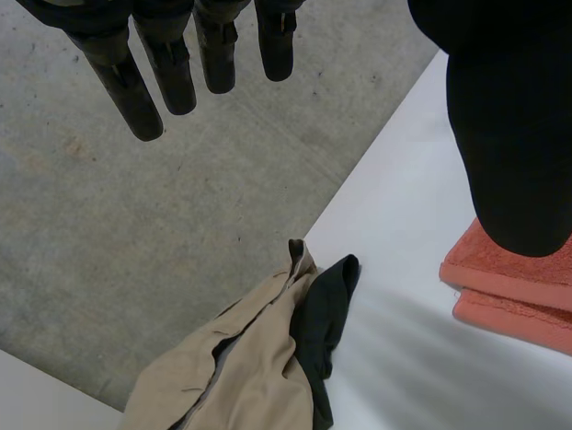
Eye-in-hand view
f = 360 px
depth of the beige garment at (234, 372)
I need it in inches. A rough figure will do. I'd estimate 14 in.
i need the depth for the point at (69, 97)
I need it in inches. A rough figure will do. The point at (69, 97) sits about 23 in away.
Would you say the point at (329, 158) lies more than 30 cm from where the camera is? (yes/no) yes
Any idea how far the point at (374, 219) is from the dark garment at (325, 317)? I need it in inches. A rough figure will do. About 6 in, straight-line.
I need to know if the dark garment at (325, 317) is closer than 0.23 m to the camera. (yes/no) no
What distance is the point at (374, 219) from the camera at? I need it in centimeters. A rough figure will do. I'd estimate 50 cm.
